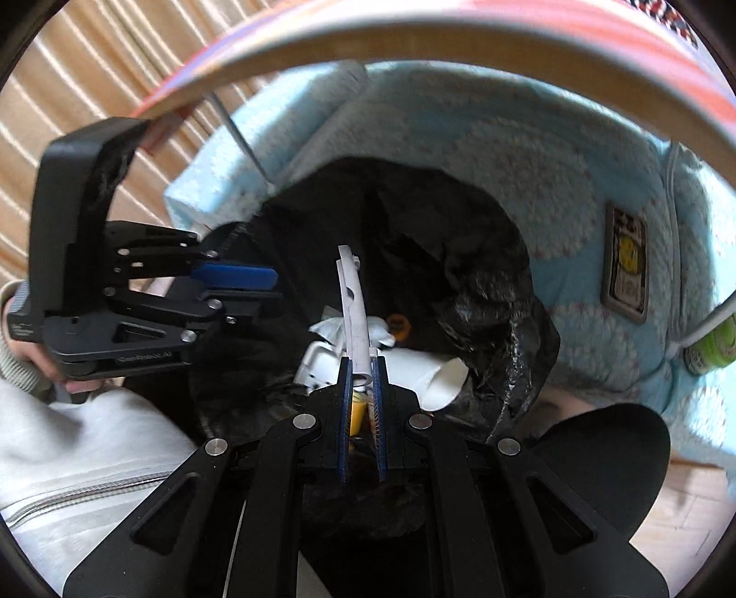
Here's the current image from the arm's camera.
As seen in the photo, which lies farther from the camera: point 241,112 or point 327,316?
point 241,112
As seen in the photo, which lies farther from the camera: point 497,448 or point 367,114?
point 367,114
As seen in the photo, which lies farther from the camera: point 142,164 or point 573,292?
point 142,164
